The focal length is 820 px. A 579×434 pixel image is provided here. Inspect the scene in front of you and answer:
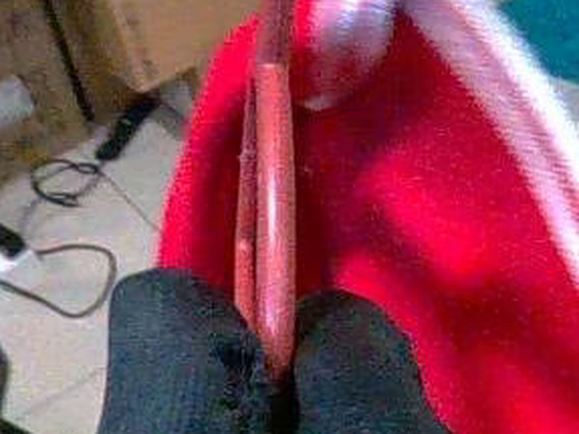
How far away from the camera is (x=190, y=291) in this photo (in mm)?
83

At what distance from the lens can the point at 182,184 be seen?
141 millimetres

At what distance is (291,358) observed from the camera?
8.1cm

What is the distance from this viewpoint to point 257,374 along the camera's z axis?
7.3cm

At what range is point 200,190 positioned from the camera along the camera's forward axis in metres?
0.136

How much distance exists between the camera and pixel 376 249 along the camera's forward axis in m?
0.128

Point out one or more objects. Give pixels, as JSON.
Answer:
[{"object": "hanger", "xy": [267, 156]}]

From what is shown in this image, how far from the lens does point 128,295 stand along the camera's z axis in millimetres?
86

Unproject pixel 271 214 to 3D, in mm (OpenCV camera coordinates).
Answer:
(-2, 0, 87)

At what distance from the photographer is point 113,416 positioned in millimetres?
69
